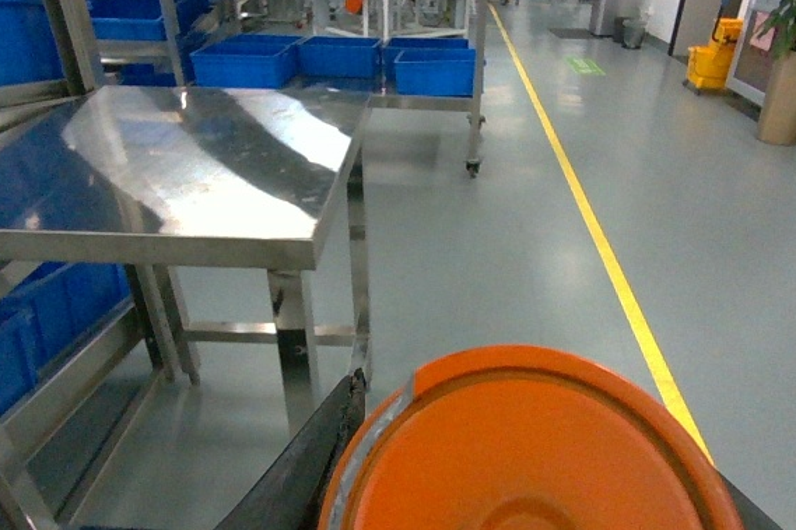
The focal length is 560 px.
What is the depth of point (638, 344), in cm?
172.3
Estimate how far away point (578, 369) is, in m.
0.068
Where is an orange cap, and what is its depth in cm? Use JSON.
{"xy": [533, 490], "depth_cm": 6.3}
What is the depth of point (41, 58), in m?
1.059
